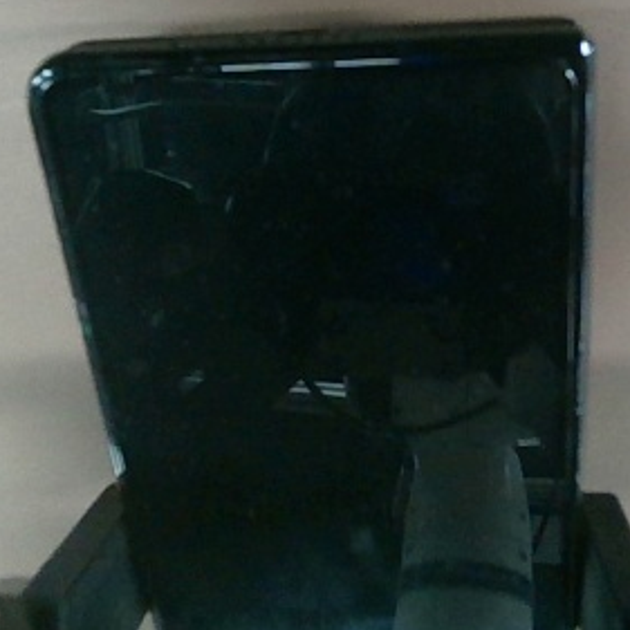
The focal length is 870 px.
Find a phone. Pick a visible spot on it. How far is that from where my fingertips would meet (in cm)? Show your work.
Where the fingertips would meet: at (370, 523), depth ≈ 16.4 cm
Phone: at (323, 225), depth ≈ 11.5 cm
Ahead = object depth - fingertip depth = 11.5 - 16.4 = -4.9 cm
Right of the fingertips ≈ -0.3 cm
Down from the fingertips ≈ -5.7 cm
Straight-line distance = sqrt(ahead^2 + right^2 + down^2) = sqrt((-4.9)^2 + (-0.3)^2 + (-5.7)^2) = 7.5 cm
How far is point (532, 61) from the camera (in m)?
0.11
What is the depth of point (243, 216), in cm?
11.5
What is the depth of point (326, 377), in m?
0.12
